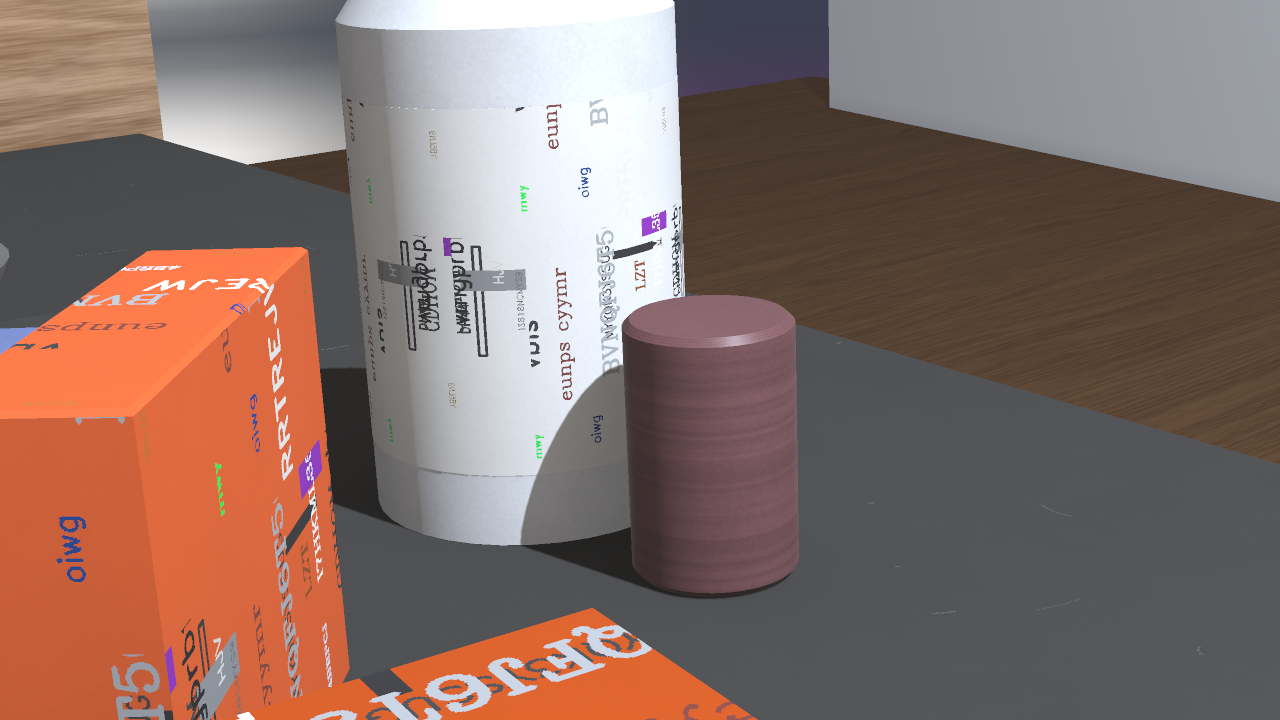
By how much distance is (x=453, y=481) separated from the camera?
1.150ft

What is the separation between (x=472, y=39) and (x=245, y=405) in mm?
105

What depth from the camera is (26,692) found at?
0.213 meters

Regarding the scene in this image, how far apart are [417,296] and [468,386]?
0.020 metres

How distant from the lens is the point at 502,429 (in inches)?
13.54

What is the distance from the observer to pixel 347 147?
1.157ft

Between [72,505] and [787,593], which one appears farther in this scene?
[787,593]

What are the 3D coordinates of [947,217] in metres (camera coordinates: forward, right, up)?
(4.135, 0.731, 0.339)

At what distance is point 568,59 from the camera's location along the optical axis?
32.5 centimetres

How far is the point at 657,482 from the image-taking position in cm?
32.0

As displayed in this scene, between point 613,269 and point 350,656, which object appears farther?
point 613,269

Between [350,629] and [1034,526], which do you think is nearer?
[350,629]

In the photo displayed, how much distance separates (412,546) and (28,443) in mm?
155

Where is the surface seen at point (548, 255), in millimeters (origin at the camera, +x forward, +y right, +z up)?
(334, -18, 20)

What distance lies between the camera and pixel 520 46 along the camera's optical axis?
322mm

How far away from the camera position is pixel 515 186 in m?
0.330

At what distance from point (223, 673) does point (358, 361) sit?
25.1 centimetres
